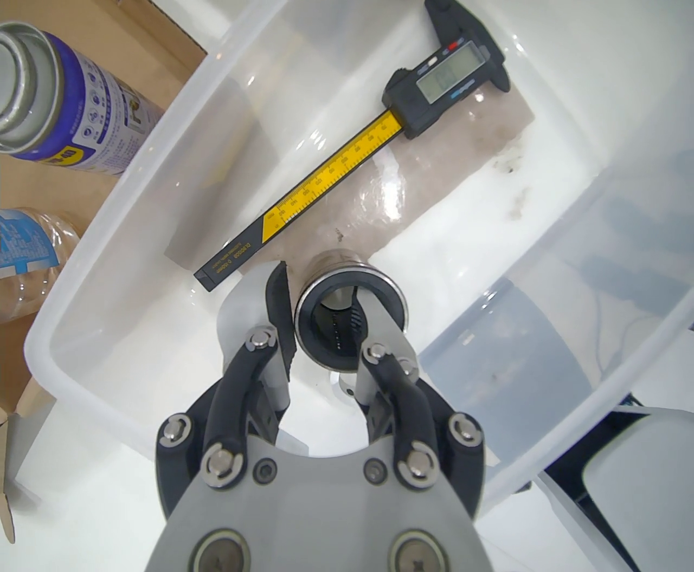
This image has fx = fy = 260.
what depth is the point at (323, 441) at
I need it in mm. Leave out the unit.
217
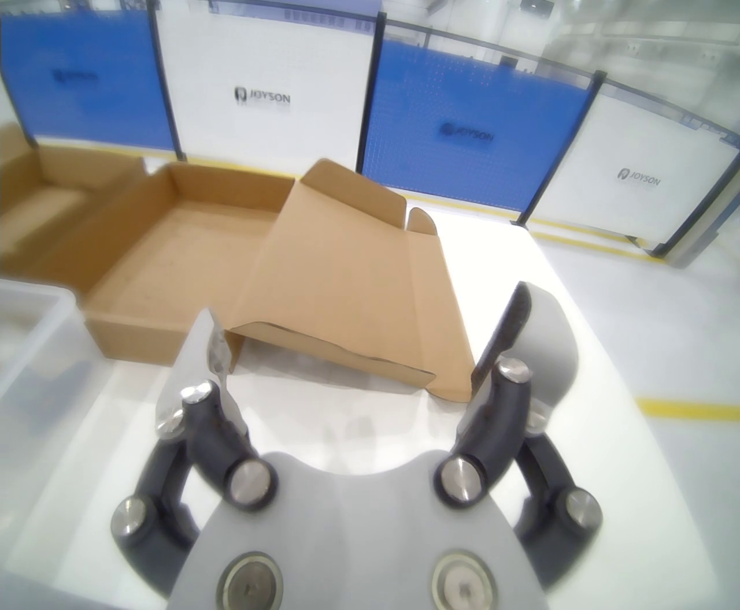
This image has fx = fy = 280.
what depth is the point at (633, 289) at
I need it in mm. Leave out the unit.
2031
